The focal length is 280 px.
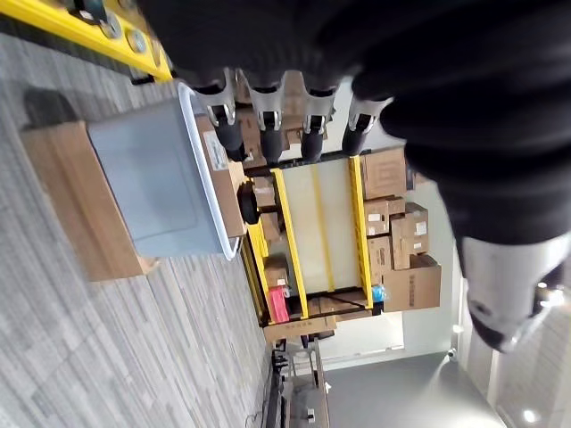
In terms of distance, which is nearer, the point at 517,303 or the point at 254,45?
the point at 254,45

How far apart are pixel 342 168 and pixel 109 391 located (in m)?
2.389

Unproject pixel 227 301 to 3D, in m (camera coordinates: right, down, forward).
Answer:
(-0.476, 0.542, 2.081)

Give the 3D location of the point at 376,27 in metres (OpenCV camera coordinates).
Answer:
(0.017, -0.040, 0.056)

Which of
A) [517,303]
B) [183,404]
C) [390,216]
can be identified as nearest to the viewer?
[517,303]

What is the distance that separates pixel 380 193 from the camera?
256.7cm

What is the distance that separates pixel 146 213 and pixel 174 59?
818mm

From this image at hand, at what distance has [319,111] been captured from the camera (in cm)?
14.4

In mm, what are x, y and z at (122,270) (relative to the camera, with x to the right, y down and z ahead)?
(-515, 126, 853)

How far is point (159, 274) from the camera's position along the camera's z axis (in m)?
1.235

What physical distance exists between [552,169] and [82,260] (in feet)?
3.388

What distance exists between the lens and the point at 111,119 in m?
0.731

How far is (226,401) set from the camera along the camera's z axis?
1728 millimetres

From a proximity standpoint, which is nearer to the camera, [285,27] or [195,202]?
[285,27]

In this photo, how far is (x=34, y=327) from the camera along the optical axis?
0.656m

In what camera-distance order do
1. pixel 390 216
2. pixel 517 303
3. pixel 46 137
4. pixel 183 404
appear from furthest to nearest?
1. pixel 390 216
2. pixel 183 404
3. pixel 46 137
4. pixel 517 303

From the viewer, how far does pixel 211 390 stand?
5.121 feet

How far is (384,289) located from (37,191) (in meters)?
2.749

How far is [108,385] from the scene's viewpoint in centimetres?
84.3

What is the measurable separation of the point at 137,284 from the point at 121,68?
95.8cm

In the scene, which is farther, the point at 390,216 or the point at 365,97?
the point at 390,216

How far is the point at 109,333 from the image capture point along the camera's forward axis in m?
0.888

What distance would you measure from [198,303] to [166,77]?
45.11 inches
